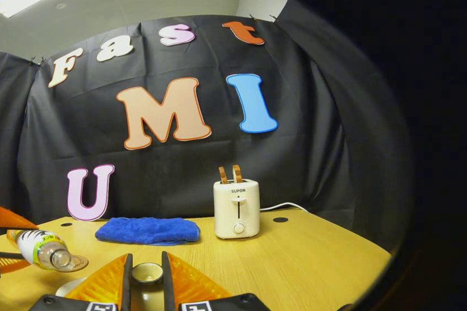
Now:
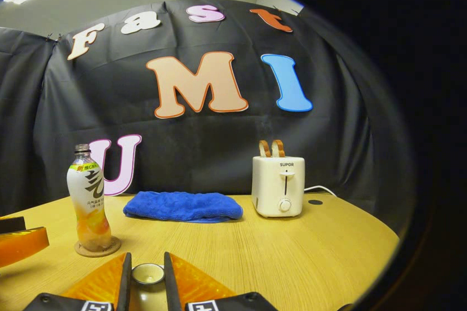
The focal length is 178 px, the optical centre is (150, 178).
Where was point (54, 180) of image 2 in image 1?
[37, 207]
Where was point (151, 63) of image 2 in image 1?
[121, 94]
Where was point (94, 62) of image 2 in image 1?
[72, 91]
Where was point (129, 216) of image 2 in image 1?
[100, 240]
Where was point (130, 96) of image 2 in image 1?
[103, 126]
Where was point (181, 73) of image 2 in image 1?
[148, 104]
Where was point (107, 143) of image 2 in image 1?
[84, 172]
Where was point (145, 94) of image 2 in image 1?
[116, 125]
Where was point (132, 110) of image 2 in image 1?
[105, 141]
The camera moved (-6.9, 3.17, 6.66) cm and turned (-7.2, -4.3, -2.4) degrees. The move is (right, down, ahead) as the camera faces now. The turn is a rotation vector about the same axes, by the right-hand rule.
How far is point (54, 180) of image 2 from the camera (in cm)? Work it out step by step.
In image 1: (37, 207)
Lens distortion: too large to triangulate
Estimated depth: about 103.0 cm
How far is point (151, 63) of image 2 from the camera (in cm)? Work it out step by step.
In image 1: (121, 94)
Lens distortion: too large to triangulate
Estimated depth: about 68.6 cm
